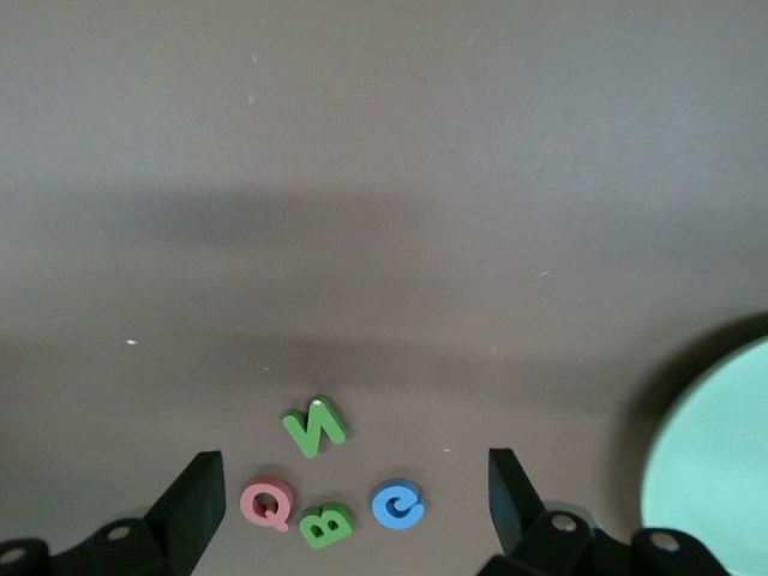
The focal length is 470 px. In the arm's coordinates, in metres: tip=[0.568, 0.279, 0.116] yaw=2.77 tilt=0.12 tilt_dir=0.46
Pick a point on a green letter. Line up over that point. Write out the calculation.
Green letter: at (324, 419)
Going straight down, the gripper lands at: (383, 349)
Gap right in the picture ≈ -0.036 m
Gap up in the picture ≈ -0.043 m
Picture right, in the arm's axes = (cos(yaw), sin(yaw)) = (cos(2.77), sin(2.77)) = (-0.932, 0.363)
Picture up, in the arm's axes = (-sin(yaw), cos(yaw)) = (-0.363, -0.932)
Move = gap right × picture right + gap up × picture up = -0.036 × (-0.932, 0.363) + (-0.043) × (-0.363, -0.932) = (0.049, 0.027) m
New position = tip + move = (0.568, 0.279) + (0.049, 0.027) = (0.617, 0.306) m
Length of the move = √(0.049² + 0.027²) = 0.056 m
Lined up before moving (within 0.02 m)? 0.056 ≥ 0.02, so no
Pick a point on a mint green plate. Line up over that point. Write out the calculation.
Mint green plate: at (705, 480)
Going straight down, the gripper lands at: (383, 349)
Gap right in the picture ≈ 0.194 m
Gap up in the picture ≈ -0.079 m
Picture right, in the arm's axes = (cos(yaw), sin(yaw)) = (cos(2.77), sin(2.77)) = (-0.932, 0.363)
Picture up, in the arm's axes = (-sin(yaw), cos(yaw)) = (-0.363, -0.932)
Move = gap right × picture right + gap up × picture up = 0.194 × (-0.932, 0.363) + (-0.079) × (-0.363, -0.932) = (-0.152, 0.144) m
New position = tip + move = (0.568, 0.279) + (-0.152, 0.144) = (0.416, 0.423) m
Length of the move = √((-0.152)² + 0.144²) = 0.209 m
Lined up before moving (within 0.02 m)? 0.209 ≥ 0.02, so no
